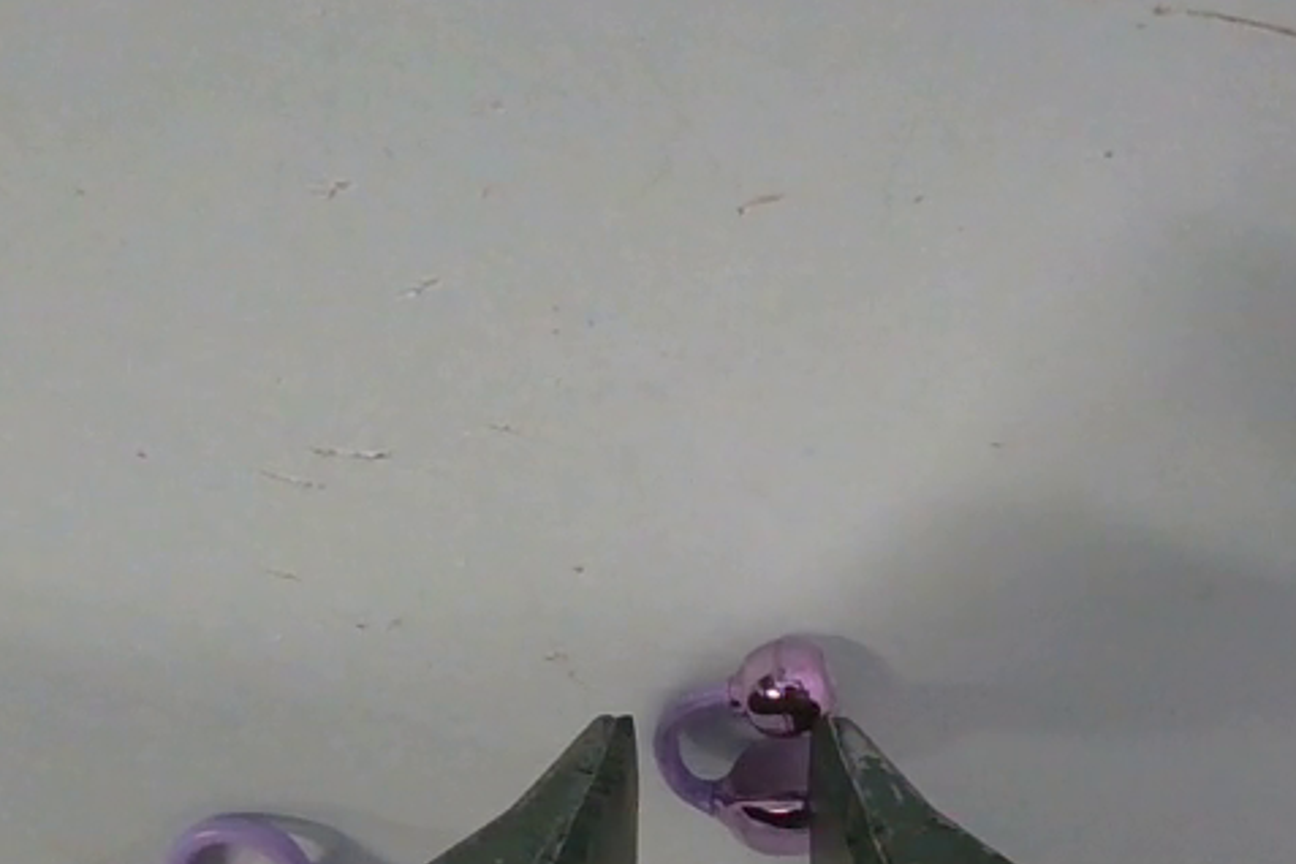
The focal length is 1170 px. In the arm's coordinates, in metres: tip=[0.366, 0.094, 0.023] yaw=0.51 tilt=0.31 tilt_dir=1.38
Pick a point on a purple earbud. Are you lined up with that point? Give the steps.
Purple earbud: pixel (775, 691)
Where the gripper would land: (710, 700)
Error right in the image ~ 0.008 m
Error up in the image ~ 0.002 m
Image right, in the arm's axes = (cos(yaw), sin(yaw)) = (cos(0.51), sin(0.51)) = (0.873, 0.488)
Image up, in the arm's axes = (-sin(yaw), cos(yaw)) = (-0.488, 0.873)
Move = error right * image right + error up * image up = 0.008 * (0.873, 0.488) + 0.002 * (-0.488, 0.873) = (0.006, 0.006) m
Target = tip + move = (0.366, 0.094) + (0.006, 0.006) = (0.372, 0.100) m
Length of the move = sqrt(0.006**2 + 0.006**2) = 0.008 m
Lined up (within 0.02 m)? 0.008 < 0.02, so yes
